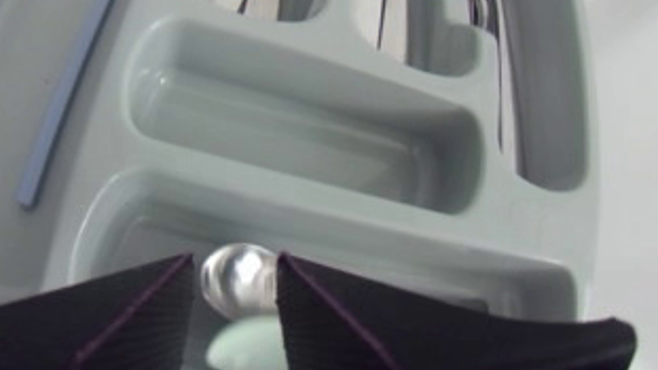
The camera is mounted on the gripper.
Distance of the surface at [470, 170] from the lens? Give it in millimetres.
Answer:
The depth is 175 mm.
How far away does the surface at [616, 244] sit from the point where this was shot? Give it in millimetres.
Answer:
254 mm, roughly.
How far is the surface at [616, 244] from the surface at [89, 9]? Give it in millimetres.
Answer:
309 mm or so.
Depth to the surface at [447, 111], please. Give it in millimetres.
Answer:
Depth: 174 mm.
